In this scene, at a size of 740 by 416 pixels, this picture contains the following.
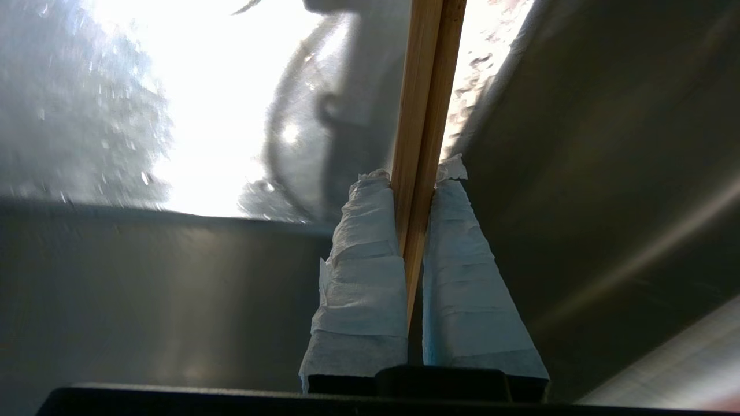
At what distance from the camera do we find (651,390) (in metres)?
0.167

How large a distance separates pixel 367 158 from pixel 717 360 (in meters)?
0.231

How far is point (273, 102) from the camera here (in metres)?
0.257

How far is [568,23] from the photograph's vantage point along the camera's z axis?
0.225 metres

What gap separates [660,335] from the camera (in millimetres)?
168

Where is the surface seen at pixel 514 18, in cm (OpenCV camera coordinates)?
(9.3, -12.5, 24.1)

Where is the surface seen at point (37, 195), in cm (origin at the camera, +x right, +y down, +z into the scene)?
(-24.1, -1.0, 26.6)

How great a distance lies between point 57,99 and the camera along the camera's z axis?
231 millimetres

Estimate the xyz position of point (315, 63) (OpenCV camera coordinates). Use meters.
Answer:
(-0.037, -0.096, 0.246)

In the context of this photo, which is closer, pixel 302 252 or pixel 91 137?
pixel 91 137

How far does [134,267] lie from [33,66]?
0.149 meters

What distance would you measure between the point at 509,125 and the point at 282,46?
16.3 centimetres

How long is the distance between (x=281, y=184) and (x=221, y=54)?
10.4cm

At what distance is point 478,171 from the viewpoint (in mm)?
290

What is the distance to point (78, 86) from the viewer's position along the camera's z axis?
0.229 meters

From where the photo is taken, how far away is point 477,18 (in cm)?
23.9

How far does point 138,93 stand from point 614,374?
0.315 metres

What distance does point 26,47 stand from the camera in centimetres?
21.2

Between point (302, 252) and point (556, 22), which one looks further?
point (302, 252)

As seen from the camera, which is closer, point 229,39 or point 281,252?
point 229,39

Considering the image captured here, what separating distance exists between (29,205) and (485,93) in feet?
1.125
